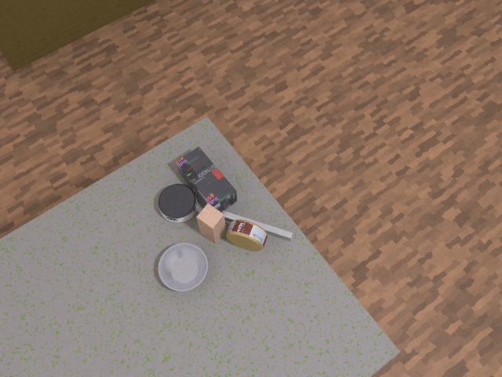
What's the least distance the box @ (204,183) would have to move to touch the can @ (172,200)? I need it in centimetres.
0.6
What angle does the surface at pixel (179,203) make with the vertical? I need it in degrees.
90
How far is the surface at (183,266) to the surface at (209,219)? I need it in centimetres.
13.1
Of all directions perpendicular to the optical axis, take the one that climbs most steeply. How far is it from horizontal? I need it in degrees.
26
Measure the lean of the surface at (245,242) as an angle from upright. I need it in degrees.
0
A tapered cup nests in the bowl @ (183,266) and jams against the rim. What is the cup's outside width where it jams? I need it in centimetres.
9.9
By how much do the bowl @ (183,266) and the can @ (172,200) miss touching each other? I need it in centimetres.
5.8
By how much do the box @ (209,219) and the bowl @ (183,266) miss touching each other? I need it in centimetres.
3.4
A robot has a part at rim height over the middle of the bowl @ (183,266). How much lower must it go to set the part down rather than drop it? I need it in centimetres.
2.3
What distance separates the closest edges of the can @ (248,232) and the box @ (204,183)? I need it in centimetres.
4.9
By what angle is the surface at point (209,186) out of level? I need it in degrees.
0
